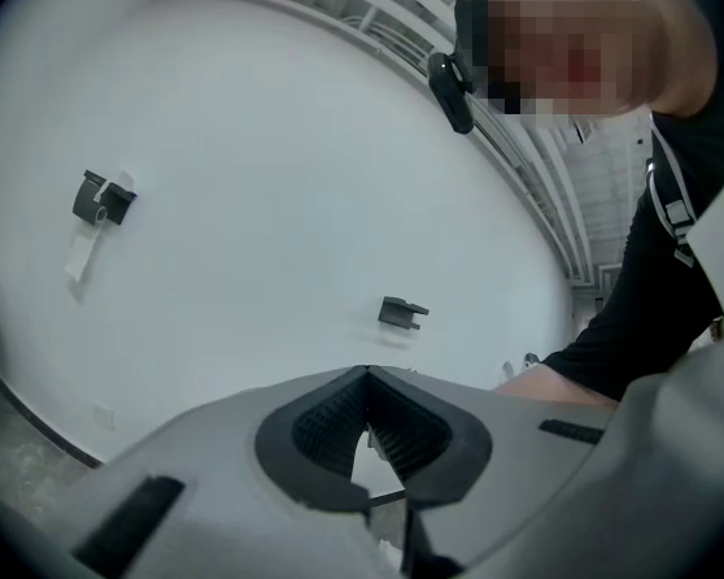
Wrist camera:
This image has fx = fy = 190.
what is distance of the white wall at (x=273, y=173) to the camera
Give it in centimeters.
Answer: 57.2 cm.
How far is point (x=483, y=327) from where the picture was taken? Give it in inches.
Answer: 42.8 in.
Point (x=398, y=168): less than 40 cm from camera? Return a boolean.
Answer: False
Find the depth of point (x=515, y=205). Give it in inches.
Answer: 55.5 in.
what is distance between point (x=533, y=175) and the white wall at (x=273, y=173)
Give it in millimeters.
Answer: 2092 mm.
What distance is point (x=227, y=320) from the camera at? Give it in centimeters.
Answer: 53.0 cm.
